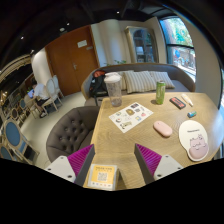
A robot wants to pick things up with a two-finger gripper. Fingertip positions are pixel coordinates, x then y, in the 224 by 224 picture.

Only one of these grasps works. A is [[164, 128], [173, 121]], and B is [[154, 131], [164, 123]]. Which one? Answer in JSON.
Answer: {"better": "B", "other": "finger_hits_object"}

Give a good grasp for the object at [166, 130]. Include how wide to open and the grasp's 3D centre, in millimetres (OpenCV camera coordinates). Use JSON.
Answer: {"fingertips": [[160, 137], [172, 130]], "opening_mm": 80, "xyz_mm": [245, 98, 327]}

